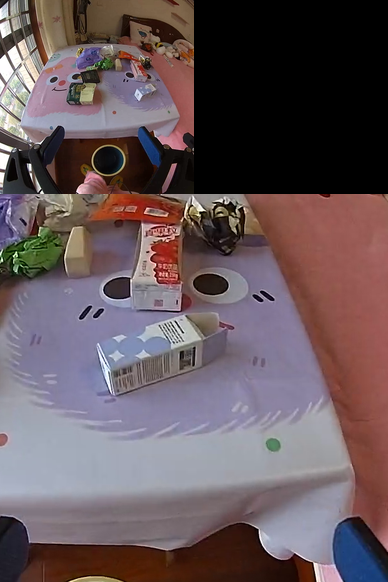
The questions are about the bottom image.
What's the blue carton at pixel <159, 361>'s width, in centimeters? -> The blue carton at pixel <159, 361>: about 5.2 cm.
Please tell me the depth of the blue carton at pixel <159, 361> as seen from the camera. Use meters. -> 0.333 m from the camera.
